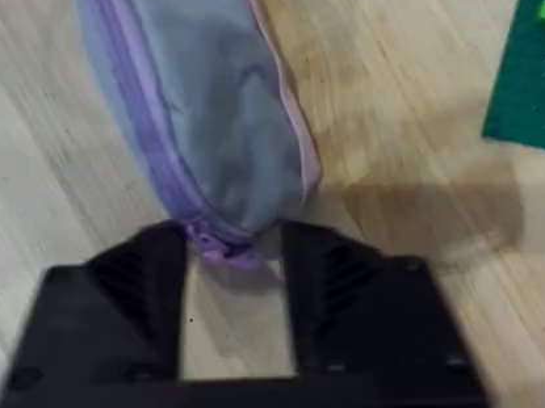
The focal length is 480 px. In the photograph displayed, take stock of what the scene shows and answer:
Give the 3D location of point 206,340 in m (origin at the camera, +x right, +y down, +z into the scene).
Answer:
(-0.038, 0.078, 0.274)

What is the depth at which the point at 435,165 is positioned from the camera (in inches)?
9.91

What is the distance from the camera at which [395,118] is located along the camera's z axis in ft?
0.825

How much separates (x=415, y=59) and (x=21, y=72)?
0.726 ft

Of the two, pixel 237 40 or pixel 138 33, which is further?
pixel 237 40

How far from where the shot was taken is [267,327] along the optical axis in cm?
26.9

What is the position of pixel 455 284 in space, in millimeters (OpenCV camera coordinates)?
(93, 41, 256)

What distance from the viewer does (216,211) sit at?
0.673 feet

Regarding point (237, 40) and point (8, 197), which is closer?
point (237, 40)

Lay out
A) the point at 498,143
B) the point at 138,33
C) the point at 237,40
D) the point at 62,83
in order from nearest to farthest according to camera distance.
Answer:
the point at 138,33 < the point at 237,40 < the point at 498,143 < the point at 62,83

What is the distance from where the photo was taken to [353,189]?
25.7 centimetres

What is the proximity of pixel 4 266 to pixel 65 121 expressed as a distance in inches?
3.89

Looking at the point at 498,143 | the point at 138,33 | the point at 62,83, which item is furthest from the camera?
the point at 62,83

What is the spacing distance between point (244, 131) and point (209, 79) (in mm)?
29

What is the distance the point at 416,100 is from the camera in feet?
0.819

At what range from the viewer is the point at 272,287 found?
26.7 centimetres

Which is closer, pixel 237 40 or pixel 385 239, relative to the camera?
pixel 237 40

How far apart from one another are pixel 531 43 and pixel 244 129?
0.472 ft

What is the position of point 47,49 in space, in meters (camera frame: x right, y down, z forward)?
(-0.131, -0.090, 0.268)

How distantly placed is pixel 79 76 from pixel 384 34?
6.66 inches

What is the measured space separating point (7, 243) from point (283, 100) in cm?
19.0

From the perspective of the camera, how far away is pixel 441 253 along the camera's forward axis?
25.5 centimetres

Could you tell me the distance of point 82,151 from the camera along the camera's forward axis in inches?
10.70
